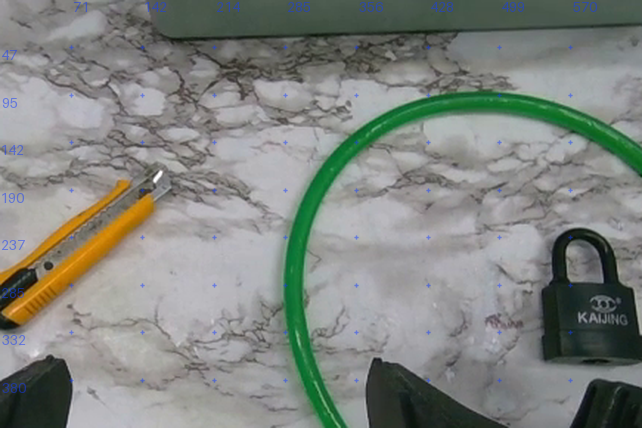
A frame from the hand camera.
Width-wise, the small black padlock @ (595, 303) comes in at 54 millimeters.
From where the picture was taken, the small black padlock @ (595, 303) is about 351 millimeters away.
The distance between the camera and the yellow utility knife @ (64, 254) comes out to 348 millimeters.
